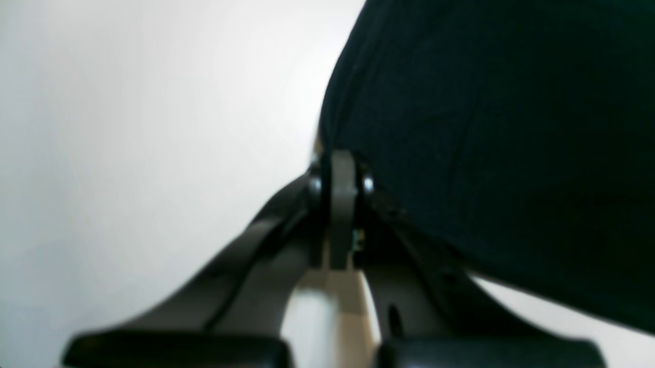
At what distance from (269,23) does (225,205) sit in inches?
3.93

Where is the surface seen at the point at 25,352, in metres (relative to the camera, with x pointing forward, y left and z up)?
(0.115, 0.131, -0.071)

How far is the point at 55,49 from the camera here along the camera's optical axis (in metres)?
0.14

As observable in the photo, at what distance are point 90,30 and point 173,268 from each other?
136 millimetres

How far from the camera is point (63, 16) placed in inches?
5.82

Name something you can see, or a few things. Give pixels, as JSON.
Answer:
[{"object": "T-shirt", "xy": [486, 128]}]

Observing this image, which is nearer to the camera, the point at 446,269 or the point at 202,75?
the point at 446,269

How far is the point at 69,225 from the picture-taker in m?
0.13

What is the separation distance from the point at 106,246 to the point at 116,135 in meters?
0.05

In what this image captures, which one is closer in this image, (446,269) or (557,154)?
(446,269)

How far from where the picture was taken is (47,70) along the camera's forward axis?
0.14 metres

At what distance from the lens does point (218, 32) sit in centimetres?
14.7

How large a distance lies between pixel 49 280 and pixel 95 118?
7.8 centimetres

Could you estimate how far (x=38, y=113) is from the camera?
13.7 cm

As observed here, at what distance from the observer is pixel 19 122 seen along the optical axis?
0.14 m

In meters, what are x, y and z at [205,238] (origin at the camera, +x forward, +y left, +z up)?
(0.127, 0.058, -0.024)

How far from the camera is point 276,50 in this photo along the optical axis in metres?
0.15
